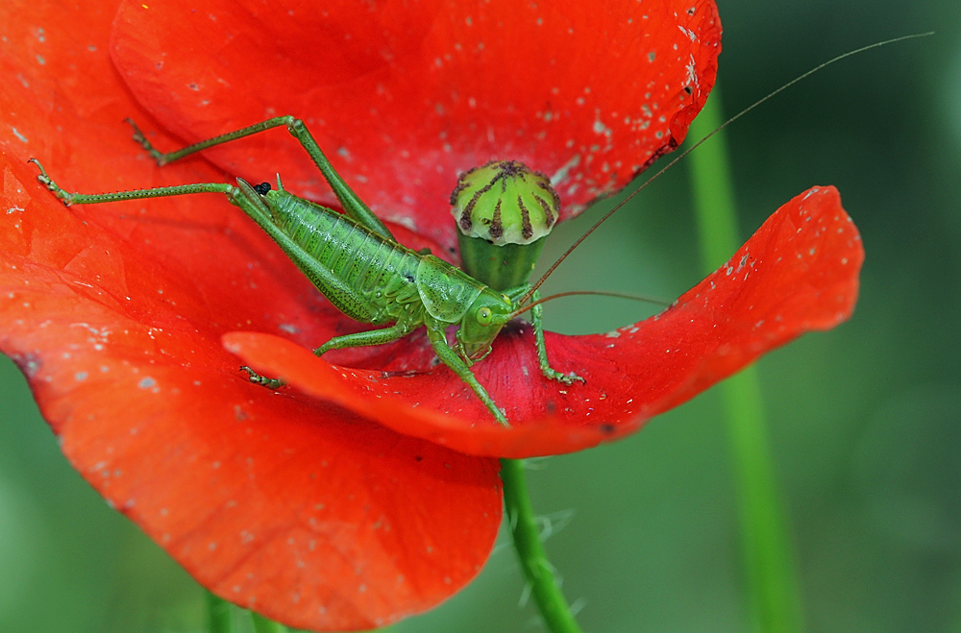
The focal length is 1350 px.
### Need to know how long the green katydid at (407, 269) is before moving on. [centimeters] Reply in plain English.
The estimate for the length of the green katydid at (407, 269) is 7.1 cm.

### How distant is the poppy seed capsule at (503, 221) from the green katydid at (407, 269), in centimeters? Reply in plain English.
The distance of the green katydid at (407, 269) from the poppy seed capsule at (503, 221) is about 1.1 cm.

### Grasp planning: width of the green katydid at (407, 269), in centimeters? Reply in plain English.
Side to side, the width of the green katydid at (407, 269) is about 1.4 cm.

